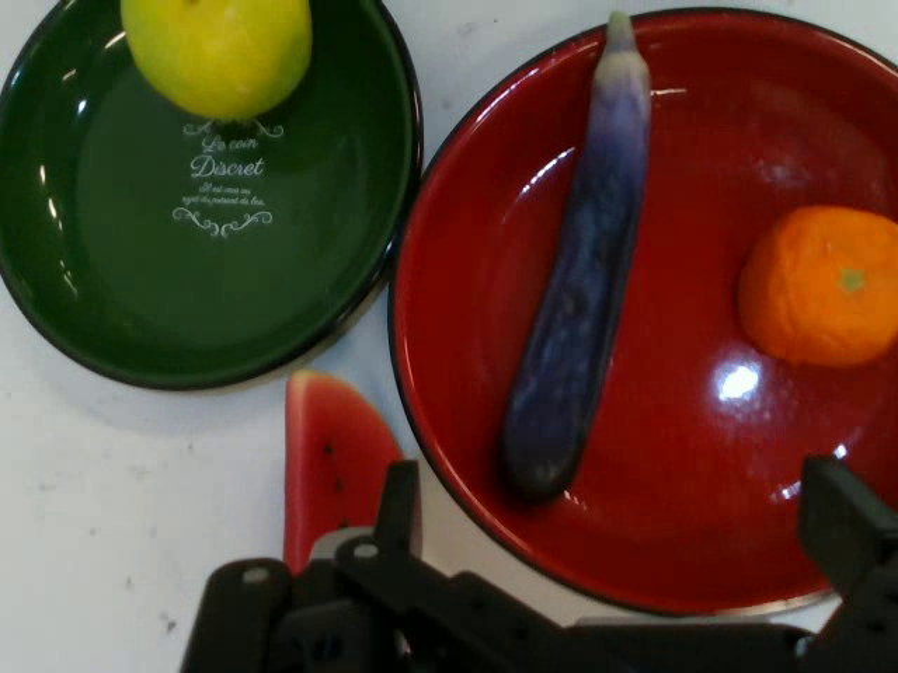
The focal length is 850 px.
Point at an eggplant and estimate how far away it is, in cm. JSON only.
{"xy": [556, 389], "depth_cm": 34.2}
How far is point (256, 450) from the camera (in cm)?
41.0
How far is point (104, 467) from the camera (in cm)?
42.5
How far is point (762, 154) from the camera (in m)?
0.375
